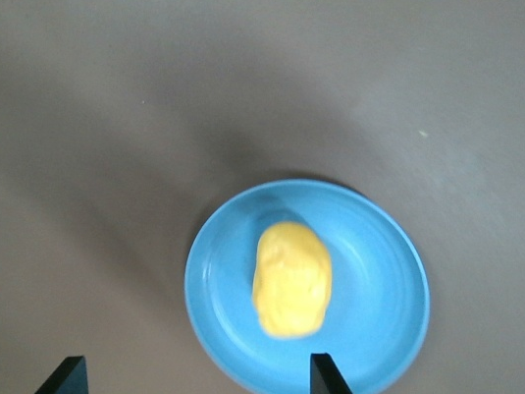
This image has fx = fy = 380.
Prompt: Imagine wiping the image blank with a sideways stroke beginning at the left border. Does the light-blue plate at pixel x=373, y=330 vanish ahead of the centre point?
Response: no

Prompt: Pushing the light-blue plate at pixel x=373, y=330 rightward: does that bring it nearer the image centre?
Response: no

